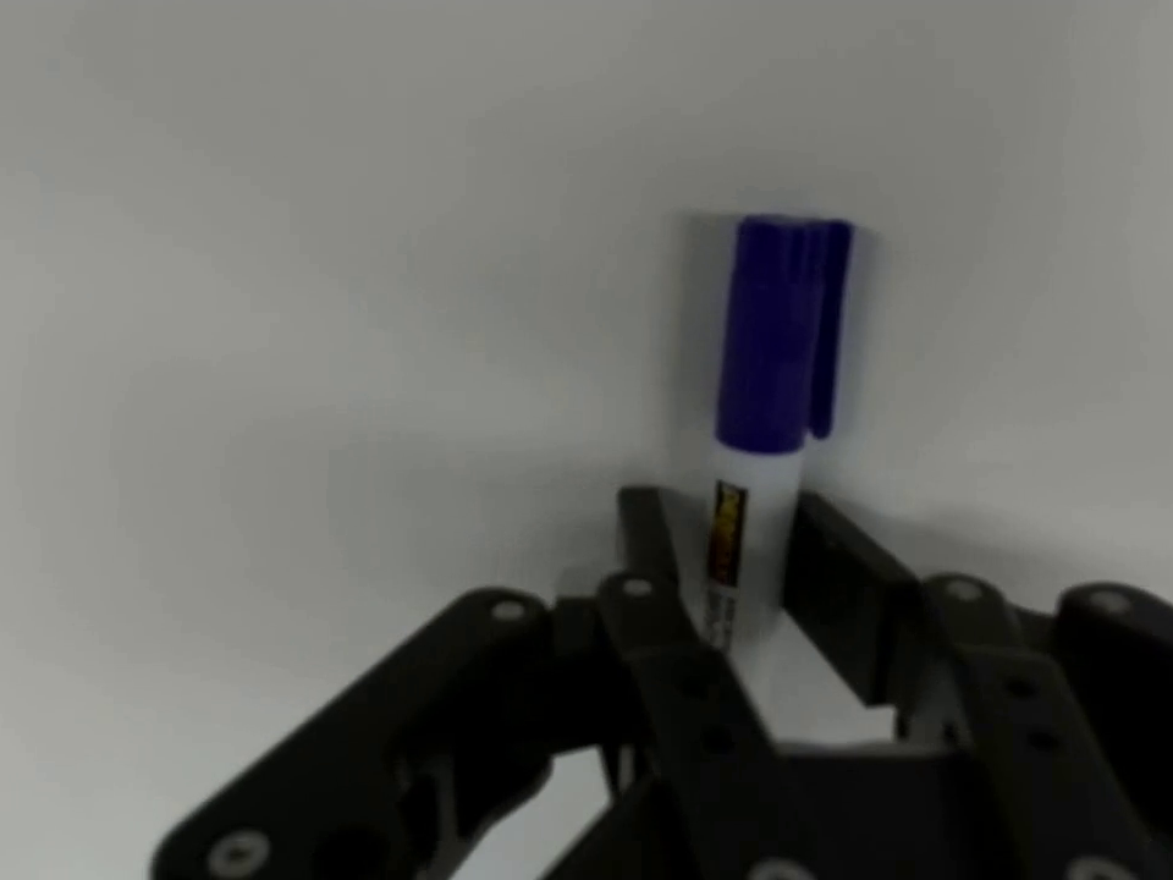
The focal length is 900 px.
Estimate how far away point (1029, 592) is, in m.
0.173
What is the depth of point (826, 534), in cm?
15.1
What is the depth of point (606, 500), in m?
0.173
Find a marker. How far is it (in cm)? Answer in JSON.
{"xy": [783, 307], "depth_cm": 14.6}
